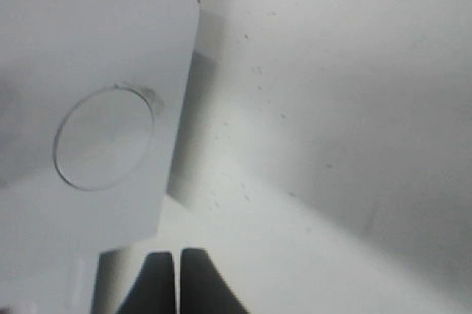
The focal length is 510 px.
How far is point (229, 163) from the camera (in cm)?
18.4
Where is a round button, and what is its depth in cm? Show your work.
Location: (105, 133)
Opposite edges: (63, 178), (142, 99)
Apparent size = √((142 − 63)² + (178 − 99)²) = 112 px
Actual size ≈ 3.4 cm
Depth = focal length × actual size ÷ apparent size = 510 × 3.4 ÷ 112 = 15.5 cm
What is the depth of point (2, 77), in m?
0.13
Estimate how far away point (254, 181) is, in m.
0.17
